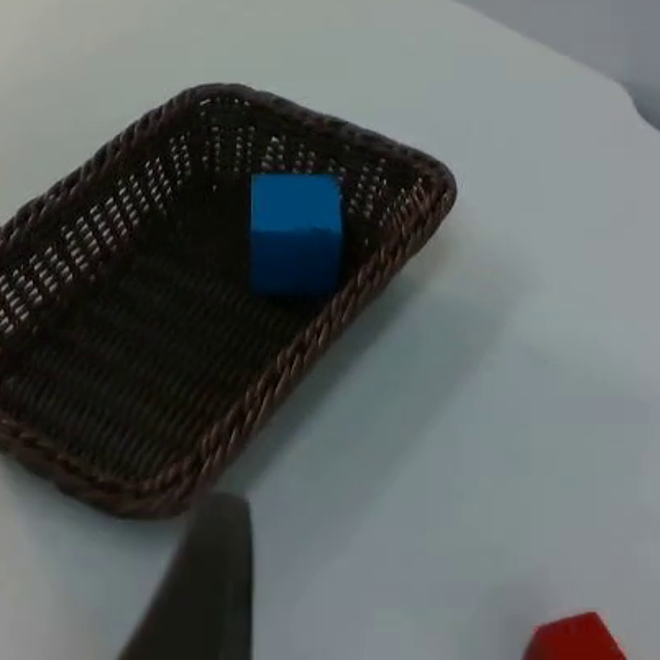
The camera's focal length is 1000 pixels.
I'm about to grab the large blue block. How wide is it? 0.050 metres
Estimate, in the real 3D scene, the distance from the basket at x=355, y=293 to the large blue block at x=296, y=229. 0.058 metres
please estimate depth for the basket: 0.502 metres
